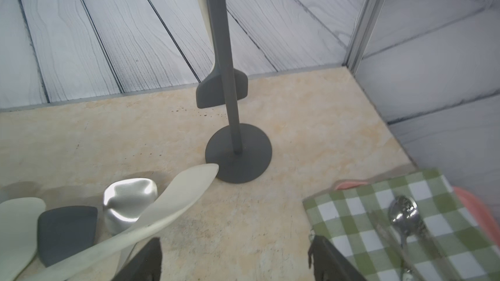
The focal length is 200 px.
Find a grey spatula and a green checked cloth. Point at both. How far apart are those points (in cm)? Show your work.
Grey spatula: pixel (66, 227), depth: about 30.9 cm
Green checked cloth: pixel (336, 210), depth: about 30.4 cm
Gap across the image: about 42.6 cm
Depth gap = 30.9 - 30.4 = 0.5 cm
Straight-line distance = sqrt(gap across the image^2 + depth gap^2) = sqrt(42.6^2 + 0.5^2) = 42.6 cm
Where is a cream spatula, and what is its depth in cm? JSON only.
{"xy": [16, 214], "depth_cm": 32.4}
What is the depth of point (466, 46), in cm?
30.6
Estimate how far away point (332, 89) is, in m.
0.478
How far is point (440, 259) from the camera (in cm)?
24.5
